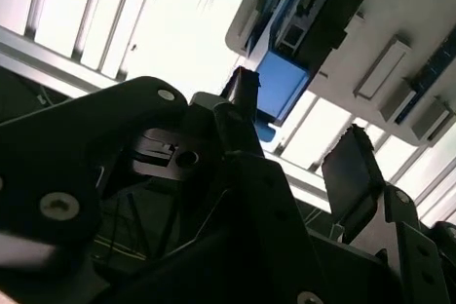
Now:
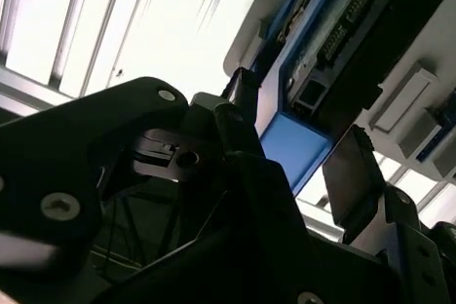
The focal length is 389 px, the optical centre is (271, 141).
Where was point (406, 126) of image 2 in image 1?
[386, 94]
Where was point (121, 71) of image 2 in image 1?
[135, 46]
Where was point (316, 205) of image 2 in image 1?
[307, 169]
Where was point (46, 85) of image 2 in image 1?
[69, 58]
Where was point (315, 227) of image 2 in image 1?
[304, 189]
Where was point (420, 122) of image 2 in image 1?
[398, 89]
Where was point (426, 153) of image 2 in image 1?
[403, 116]
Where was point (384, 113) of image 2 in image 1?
[366, 81]
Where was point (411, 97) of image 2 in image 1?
[389, 67]
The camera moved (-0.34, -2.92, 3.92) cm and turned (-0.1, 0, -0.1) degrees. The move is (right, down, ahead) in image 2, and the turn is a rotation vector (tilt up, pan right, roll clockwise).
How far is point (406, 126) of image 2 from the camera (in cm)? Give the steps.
In image 1: (386, 94)
Lens distortion: small
Corrected for the turn = (386, 94) rotated by (0.1, 0, 0.1) degrees = (386, 94)
Shift in y = 94 - 126 = -32 px
Pixels from centre = 94 - 141 = -47 px
Depth = (focal length · move down - pixels from centre · move ahead) / shift = (389 · (-2.92) - (-47) · 3.92) / (-32) = (-1135.88 - (-184.24)) / (-32) = -951.64 / (-32) = 29.7 cm
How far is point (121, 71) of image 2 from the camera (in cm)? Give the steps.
In image 1: (135, 46)
Lens distortion: small
Corrected for the turn = (135, 46) rotated by (0.1, 0, 0.1) degrees = (135, 45)
Shift in y = 45 - 71 = -26 px
Pixels from centre = 45 - 141 = -96 px
Depth = (focal length · move down - pixels from centre · move ahead) / shift = (389 · (-2.92) - (-96) · 3.92) / (-26) = (-1135.88 - (-376.32)) / (-26) = -759.56 / (-26) = 29.2 cm
